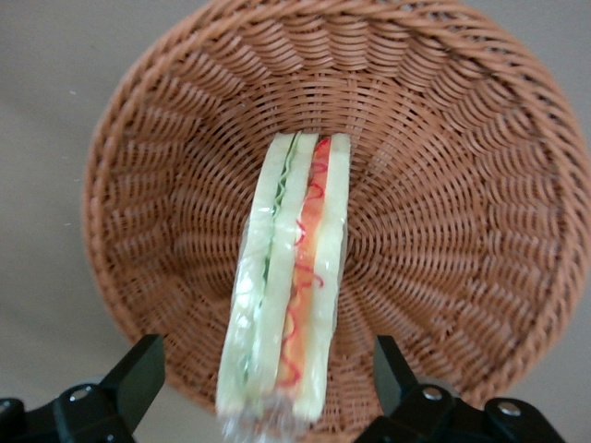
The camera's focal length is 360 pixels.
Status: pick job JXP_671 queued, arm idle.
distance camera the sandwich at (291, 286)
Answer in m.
0.169 metres
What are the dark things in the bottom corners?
They are the black jaws of a gripper.
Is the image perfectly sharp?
No, slightly blurry.
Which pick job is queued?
The queued pick job is JXP_671.
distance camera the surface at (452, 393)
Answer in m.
0.107 metres
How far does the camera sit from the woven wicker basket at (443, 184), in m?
0.232 metres
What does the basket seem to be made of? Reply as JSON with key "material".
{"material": "woven wicker"}
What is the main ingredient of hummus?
Chickpeas
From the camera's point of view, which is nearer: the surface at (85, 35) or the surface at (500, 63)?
the surface at (500, 63)
